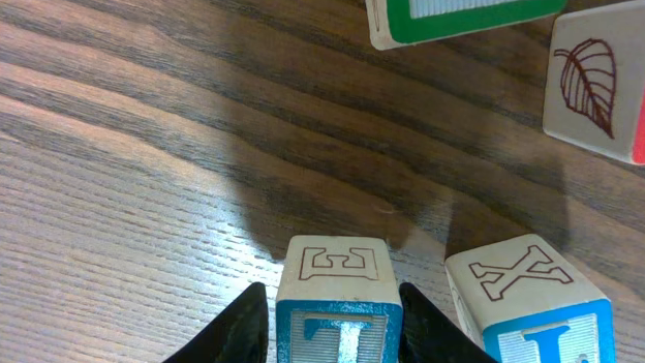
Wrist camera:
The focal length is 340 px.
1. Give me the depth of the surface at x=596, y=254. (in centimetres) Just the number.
10.5
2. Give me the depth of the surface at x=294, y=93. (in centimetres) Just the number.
9.2
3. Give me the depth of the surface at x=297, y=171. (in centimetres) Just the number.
9.9
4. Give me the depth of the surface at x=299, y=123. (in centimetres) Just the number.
9.4
